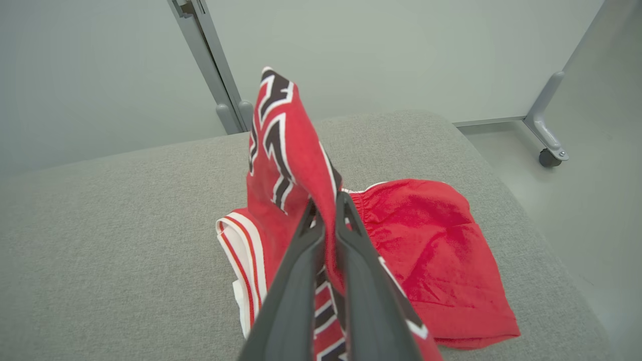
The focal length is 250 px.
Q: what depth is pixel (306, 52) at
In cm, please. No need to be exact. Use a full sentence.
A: The estimated depth of pixel (306, 52) from the camera is 64 cm.
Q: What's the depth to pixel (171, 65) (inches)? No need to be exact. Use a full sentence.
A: Pixel (171, 65) appears at a camera distance of 24 in.
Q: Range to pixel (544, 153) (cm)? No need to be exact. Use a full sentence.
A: In this image, the depth of pixel (544, 153) is roughly 87 cm.
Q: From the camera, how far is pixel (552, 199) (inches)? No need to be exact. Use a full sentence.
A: From the lens, pixel (552, 199) is about 28 in away.
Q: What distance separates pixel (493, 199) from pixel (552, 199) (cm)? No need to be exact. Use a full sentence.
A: A straight line from pixel (493, 199) to pixel (552, 199) would be 62 cm long.
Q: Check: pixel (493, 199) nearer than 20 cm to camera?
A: No.
